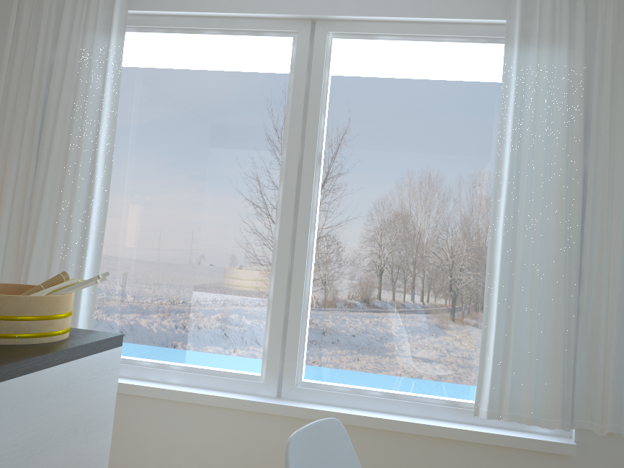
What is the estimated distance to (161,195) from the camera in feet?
11.1

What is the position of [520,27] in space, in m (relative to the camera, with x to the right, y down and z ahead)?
(0.98, -0.97, 2.92)

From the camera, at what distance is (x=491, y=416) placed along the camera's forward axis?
2856 mm

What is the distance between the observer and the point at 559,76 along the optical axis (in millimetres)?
2879

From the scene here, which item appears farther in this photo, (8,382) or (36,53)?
(36,53)

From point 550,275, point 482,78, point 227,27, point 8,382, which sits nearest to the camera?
point 8,382

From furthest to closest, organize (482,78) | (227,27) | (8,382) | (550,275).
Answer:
(227,27) > (482,78) > (550,275) > (8,382)

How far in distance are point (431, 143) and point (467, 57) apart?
466 mm

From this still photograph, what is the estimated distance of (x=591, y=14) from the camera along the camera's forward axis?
290 centimetres

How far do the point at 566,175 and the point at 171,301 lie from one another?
2.03m

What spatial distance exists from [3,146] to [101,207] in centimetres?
65

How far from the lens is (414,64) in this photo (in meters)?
3.16

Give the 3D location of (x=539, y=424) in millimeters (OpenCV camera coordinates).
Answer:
(977, 814, 2803)

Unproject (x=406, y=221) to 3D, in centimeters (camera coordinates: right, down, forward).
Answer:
(46, -6, 315)

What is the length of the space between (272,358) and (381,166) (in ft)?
3.59

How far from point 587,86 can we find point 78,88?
253 centimetres

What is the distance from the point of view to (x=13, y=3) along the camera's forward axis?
3.38 metres

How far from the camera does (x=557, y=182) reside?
9.36 ft

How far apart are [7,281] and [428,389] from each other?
7.18ft

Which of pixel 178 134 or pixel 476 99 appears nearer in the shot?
pixel 476 99

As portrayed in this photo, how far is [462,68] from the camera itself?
312cm

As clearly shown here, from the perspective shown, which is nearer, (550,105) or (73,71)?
(550,105)

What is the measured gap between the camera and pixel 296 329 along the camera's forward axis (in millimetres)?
3194
